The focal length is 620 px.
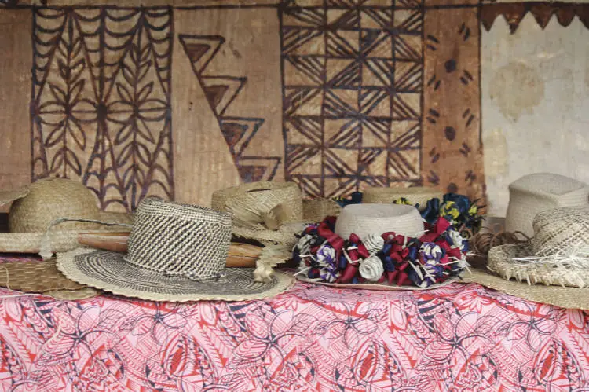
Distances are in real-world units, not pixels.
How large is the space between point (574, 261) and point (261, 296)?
2.59ft

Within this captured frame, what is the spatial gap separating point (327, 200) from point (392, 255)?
957 mm

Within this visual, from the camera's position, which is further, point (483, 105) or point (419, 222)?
point (483, 105)

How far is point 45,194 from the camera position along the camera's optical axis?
198 centimetres

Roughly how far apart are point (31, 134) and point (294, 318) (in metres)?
2.98

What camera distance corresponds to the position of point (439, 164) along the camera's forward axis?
3.87 meters

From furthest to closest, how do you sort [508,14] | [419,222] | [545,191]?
[508,14] → [545,191] → [419,222]

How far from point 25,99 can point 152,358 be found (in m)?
2.93

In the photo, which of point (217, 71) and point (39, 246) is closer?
point (39, 246)

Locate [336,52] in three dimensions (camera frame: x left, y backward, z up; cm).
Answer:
(-26, -384, 90)

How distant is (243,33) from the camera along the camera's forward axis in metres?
3.82

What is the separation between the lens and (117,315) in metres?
1.40

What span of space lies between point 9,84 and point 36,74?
0.17 m

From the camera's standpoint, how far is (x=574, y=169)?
3.80 meters

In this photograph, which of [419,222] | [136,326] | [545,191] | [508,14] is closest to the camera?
[136,326]

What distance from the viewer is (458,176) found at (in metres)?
3.86

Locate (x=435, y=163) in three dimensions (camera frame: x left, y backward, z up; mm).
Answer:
(-886, -3873, 207)

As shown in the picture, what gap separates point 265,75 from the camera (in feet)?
12.6

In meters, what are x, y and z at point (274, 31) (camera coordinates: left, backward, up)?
(0.12, -3.83, 1.02)

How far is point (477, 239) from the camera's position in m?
2.03

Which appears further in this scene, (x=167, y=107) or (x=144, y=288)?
(x=167, y=107)

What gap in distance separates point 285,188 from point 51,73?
2.33 meters

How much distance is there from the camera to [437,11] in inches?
151
